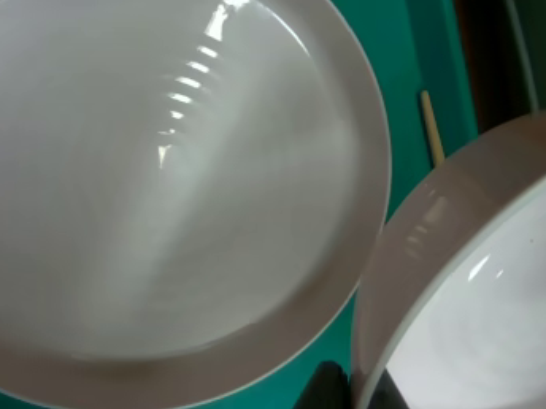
Question: Say how far the tool tip is from the white bowl at (116, 140). Measure in mm.
Answer: About 152 millimetres straight-line.

